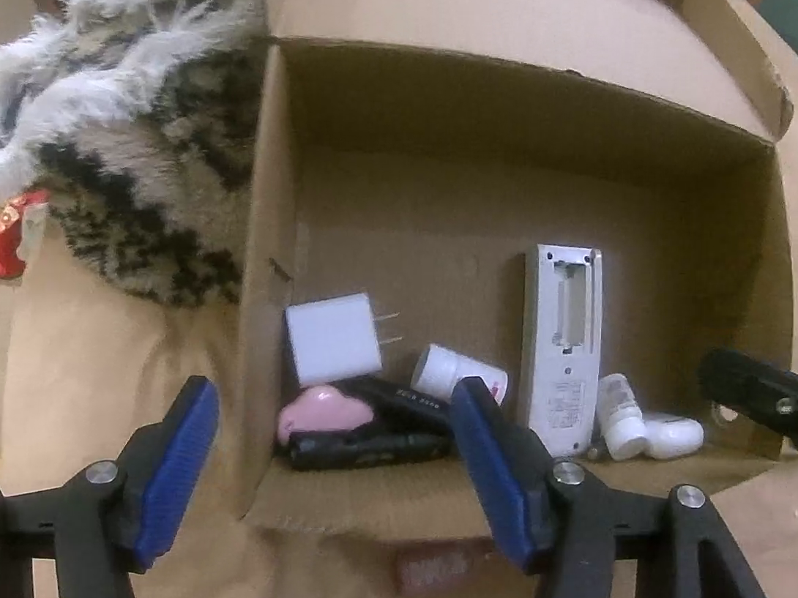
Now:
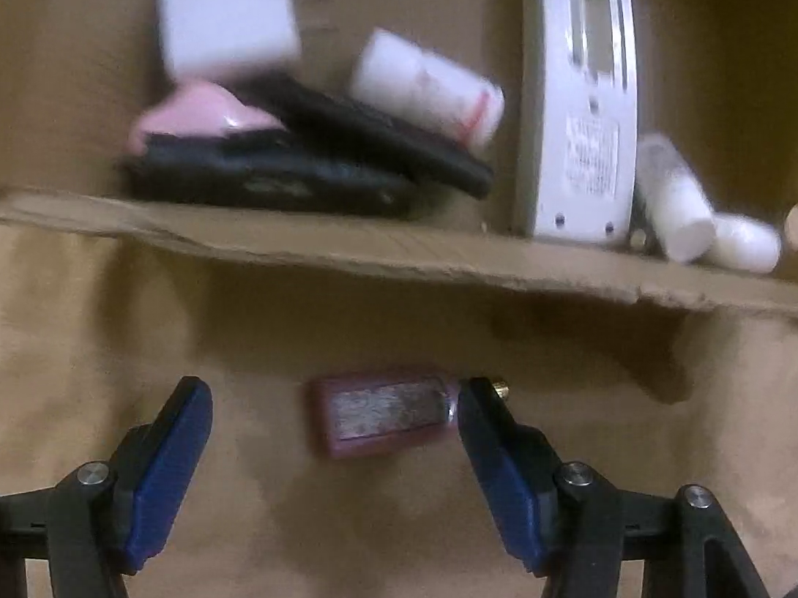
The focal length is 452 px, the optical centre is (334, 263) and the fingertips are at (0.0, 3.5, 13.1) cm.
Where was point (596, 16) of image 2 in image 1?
[576, 294]
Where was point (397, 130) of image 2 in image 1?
[443, 411]
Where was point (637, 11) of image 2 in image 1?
[610, 270]
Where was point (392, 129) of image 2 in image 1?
[440, 410]
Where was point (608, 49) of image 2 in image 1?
[581, 322]
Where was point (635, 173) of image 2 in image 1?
[596, 405]
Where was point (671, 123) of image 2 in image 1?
[631, 351]
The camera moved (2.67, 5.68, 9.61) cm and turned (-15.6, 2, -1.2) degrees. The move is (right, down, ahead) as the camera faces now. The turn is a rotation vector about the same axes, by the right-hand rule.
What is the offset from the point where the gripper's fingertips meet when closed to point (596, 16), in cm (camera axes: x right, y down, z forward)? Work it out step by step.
In image 1: (576, 294)
Lens distortion: too large to triangulate
Estimated depth ≈ 13.6 cm
Right of the camera ≈ 10.3 cm
Down from the camera ≈ -9.7 cm
Offset = (right, down, depth) - fingertips = (10.3, -9.7, 13.6) - (0.0, 3.5, 13.1) = (10.3, -13.2, 0.5) cm
Is that point where the fingertips would close? no
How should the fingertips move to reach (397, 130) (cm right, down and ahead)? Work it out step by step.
In image 1: (443, 411)
Lens distortion: too large to triangulate
Estimated depth ≈ 13.6 cm
Right of the camera = (x - centre x) × depth / focal length = (397 - 334) × 13.6 / 452 = 1.9 cm
Down from the camera = (y - centre y) × depth / focal length = (130 - 263) × 13.6 / 452 = -4.0 cm
Offset = (right, down, depth) - fingertips = (1.9, -4.0, 13.6) - (0.0, 3.5, 13.1) = (1.9, -7.5, 0.5) cm
Is that point where the fingertips would close? no
